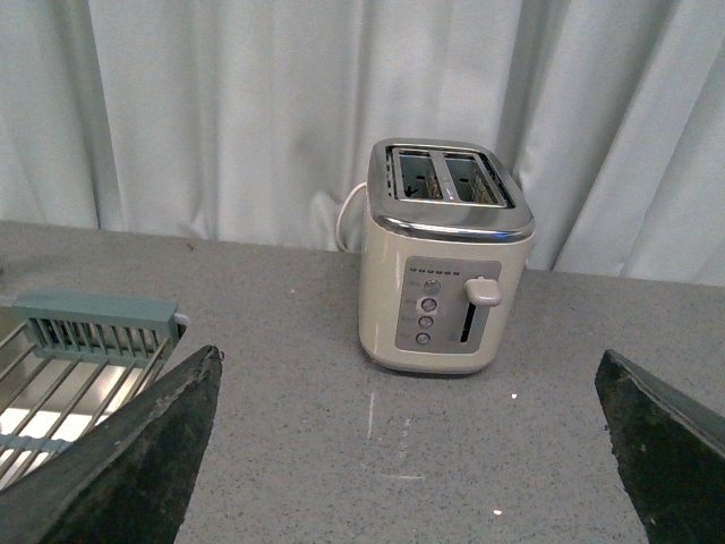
Operator: Which is the more distant of the point at (x=366, y=107) and the point at (x=80, y=424)?
Robot: The point at (x=366, y=107)
Operator: Between the dish rack @ (x=67, y=363) and the point at (x=338, y=340), how far is it?
Robot: 32.0 centimetres
Operator: Compute the depth of the dish rack @ (x=67, y=363) in camera coordinates.
Robot: 52.6 centimetres
Operator: Quick one: depth of the point at (x=54, y=253)?
Robot: 64.0 centimetres
Operator: How far is the point at (x=563, y=305) from me, looking through this camera?
Robot: 60.7 centimetres
